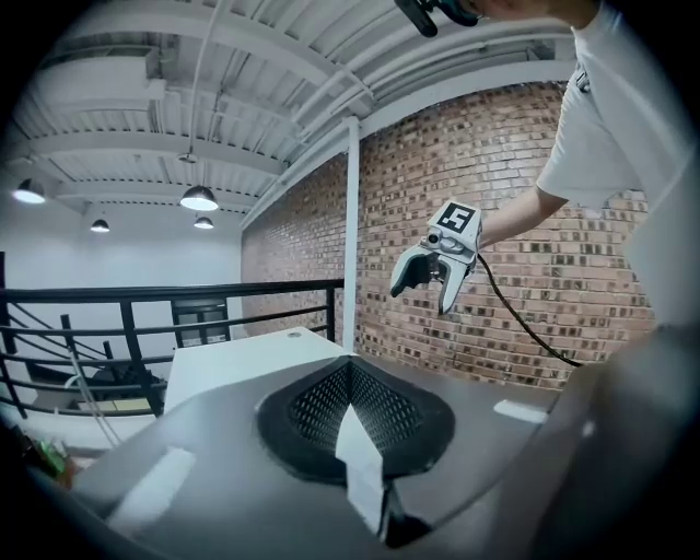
Q: Point (207, 310): less than 200 cm from camera?
A: nope
Q: Point (393, 347): less than 200 cm from camera?
A: yep
Q: Point (480, 354): less than 130 cm from camera?
A: yep
Q: Point (212, 266): less than 970 cm from camera?
A: yep
Q: Point (341, 218): less than 80 cm from camera?
A: nope
Q: Point (372, 264): less than 290 cm from camera?
A: yep
Q: If I'm looking through this camera, how far away is point (266, 187)? Round it.
A: around 332 cm
Q: distance from point (207, 310) to point (480, 354)? Round it.
A: around 644 cm
